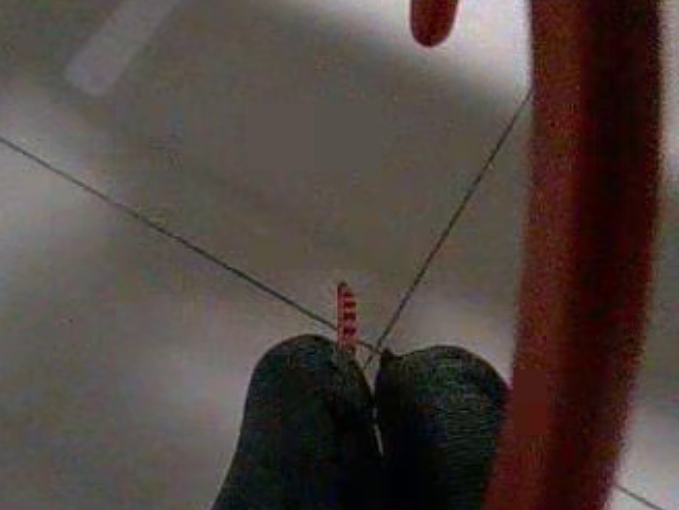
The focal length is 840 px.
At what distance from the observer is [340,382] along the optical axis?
7.9 cm

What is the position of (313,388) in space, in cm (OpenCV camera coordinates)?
(-0.2, 1.2, 7.7)

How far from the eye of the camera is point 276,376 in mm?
83

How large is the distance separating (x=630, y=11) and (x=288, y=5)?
0.858m

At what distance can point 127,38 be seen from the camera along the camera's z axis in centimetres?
86.7

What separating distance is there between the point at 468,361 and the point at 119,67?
82.8 centimetres

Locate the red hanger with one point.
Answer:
[566, 253]

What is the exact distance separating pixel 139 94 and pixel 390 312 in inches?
13.34

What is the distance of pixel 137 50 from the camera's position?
860 millimetres

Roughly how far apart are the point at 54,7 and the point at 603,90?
919mm

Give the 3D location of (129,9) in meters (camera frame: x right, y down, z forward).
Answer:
(-0.217, -0.250, 0.879)

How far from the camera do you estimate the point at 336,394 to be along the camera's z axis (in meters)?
0.077

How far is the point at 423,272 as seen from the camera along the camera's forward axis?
74.1 centimetres

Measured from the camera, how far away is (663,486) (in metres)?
0.668

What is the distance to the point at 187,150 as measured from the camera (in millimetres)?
813
